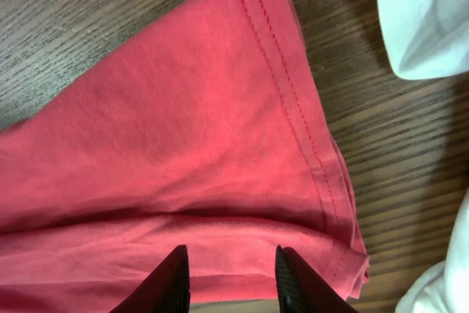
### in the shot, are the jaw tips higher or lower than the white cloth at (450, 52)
lower

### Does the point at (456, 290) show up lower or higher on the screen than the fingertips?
lower

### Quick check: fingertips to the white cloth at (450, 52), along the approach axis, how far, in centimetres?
4.1 centimetres

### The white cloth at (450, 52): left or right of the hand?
right

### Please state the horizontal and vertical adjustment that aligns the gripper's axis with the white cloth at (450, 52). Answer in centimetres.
right by 8.0 centimetres / up by 6.3 centimetres

